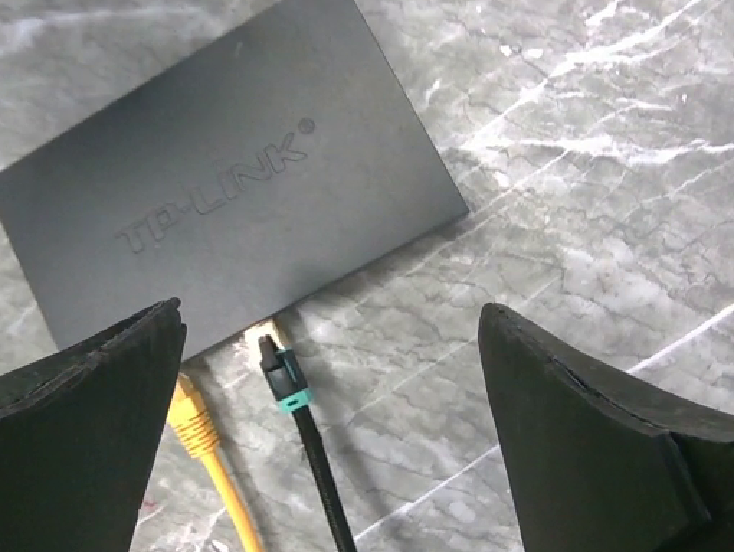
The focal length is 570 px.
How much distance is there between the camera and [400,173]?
0.19 metres

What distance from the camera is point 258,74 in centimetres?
19.9

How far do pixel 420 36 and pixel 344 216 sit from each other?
8.1cm

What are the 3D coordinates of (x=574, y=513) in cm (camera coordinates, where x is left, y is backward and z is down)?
(-3.2, -8.9, 3.6)

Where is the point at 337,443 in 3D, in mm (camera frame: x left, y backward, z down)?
(12, -225, 65)

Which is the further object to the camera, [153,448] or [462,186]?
[462,186]

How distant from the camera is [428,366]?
0.722 ft

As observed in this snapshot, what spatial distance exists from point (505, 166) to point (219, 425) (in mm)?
152

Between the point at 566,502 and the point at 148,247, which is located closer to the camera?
the point at 566,502

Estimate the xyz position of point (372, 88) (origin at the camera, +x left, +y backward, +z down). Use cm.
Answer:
(-0.2, -19.5, -6.5)

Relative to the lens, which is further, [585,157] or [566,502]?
[585,157]

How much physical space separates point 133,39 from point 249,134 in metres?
0.08

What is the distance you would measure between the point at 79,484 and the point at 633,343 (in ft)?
0.61

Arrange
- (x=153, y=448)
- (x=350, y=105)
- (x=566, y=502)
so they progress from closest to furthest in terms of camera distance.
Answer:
(x=566, y=502) → (x=153, y=448) → (x=350, y=105)

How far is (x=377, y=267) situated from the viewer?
0.22 metres

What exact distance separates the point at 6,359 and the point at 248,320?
123mm

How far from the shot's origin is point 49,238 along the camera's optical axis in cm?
20.9

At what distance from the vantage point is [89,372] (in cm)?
9.7

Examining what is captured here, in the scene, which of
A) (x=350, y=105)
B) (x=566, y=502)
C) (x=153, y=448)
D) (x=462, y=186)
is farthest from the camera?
(x=462, y=186)

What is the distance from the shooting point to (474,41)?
0.21 meters

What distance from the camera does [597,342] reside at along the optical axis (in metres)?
0.21

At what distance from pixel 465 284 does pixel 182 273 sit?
0.346ft

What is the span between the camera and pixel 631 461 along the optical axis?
0.07m
